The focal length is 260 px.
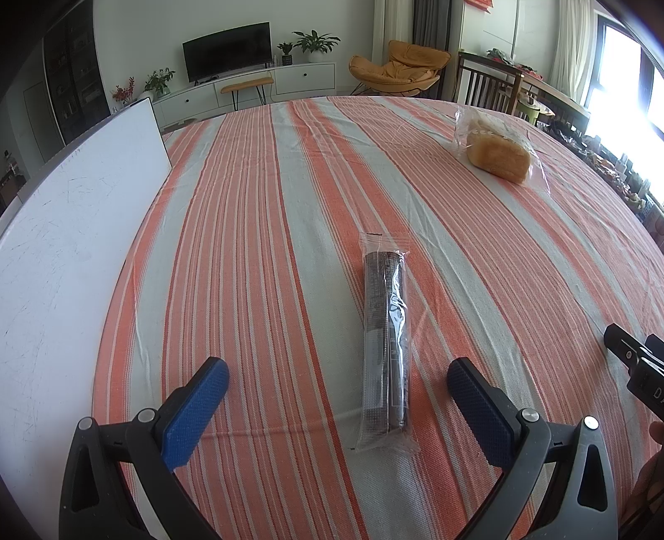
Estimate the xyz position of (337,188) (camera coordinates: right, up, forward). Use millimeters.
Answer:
(5, 66, 200)

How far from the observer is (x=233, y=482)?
0.247 ft

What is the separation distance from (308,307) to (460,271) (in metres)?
0.094

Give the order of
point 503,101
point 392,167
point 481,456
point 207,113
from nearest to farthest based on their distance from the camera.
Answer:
point 481,456, point 392,167, point 503,101, point 207,113

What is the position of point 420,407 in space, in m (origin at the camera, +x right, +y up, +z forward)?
(0.039, -0.060, 0.097)

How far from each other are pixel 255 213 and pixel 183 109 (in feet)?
8.856

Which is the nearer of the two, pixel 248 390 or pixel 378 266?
pixel 248 390

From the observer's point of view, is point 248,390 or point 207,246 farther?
point 207,246

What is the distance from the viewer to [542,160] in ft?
0.961

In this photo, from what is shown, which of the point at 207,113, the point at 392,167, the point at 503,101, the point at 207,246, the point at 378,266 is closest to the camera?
the point at 378,266

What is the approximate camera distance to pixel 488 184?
21.4 cm

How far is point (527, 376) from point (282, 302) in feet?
0.459

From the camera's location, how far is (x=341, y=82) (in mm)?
2122

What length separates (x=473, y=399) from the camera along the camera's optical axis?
7.7 cm

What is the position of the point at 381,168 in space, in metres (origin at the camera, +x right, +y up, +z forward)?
(0.045, 0.093, 0.221)

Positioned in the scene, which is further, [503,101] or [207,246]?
[503,101]

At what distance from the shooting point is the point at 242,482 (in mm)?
75

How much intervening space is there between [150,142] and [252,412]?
0.883ft

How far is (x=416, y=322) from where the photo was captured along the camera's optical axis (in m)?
0.124

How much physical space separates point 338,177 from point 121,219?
18.8 cm

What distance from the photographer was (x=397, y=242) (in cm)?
16.0

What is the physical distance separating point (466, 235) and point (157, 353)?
0.212 meters

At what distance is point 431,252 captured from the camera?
155 millimetres
